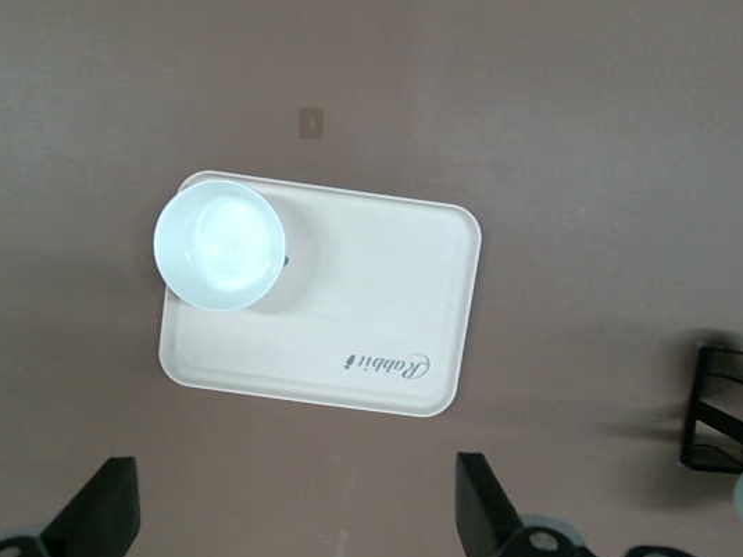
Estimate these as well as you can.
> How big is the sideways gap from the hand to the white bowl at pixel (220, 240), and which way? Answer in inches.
left by 4.0 in
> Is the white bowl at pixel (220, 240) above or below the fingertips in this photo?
above
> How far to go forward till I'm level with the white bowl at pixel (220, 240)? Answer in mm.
369 mm
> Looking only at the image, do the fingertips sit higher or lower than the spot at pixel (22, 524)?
higher
